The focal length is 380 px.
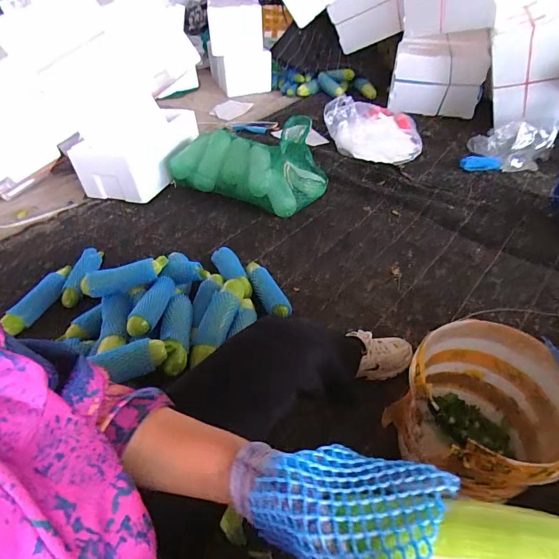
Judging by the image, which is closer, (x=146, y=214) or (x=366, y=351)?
(x=366, y=351)

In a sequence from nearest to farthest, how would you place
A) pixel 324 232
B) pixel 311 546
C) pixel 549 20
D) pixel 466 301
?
pixel 311 546
pixel 466 301
pixel 324 232
pixel 549 20

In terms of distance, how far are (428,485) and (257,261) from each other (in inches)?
35.92

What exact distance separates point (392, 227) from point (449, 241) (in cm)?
17.9

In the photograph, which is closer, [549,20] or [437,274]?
[437,274]

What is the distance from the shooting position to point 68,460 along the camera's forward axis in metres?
0.266

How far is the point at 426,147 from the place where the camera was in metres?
1.632

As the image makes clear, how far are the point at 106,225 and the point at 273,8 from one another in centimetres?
152.1

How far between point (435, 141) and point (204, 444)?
171.0 cm

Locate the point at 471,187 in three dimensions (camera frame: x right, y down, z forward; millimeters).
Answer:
(709, -342, 1407)

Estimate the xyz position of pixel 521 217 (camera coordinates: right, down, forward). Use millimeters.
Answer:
(819, -211, 1294)

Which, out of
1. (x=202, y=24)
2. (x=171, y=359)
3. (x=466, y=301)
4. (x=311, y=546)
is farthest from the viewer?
(x=202, y=24)

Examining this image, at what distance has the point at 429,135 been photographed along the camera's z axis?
1.702m

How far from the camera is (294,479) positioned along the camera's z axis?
27.7 centimetres

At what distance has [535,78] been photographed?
1.510 m

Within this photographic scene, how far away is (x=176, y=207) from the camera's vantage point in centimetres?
132.3

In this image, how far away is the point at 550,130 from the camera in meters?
1.409

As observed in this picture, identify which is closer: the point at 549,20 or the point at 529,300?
the point at 529,300

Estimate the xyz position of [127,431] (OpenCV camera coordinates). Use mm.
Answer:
(-137, 137, 351)

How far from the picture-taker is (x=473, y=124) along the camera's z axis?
1.779 m

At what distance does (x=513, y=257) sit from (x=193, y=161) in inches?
41.92

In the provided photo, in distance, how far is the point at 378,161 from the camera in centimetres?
155.8

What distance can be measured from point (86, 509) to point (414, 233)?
1175 millimetres
